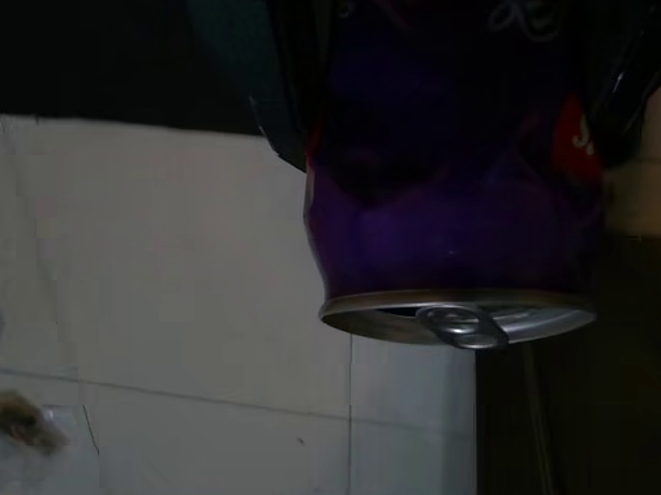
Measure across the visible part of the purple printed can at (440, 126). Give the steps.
True size: about 4.2 cm
Edge pixels: (318, 126), (587, 126)
Apparent size = 587 - 318 = 269 px
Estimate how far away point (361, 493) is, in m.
0.927
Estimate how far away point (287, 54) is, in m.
0.069
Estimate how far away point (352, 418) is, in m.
0.858
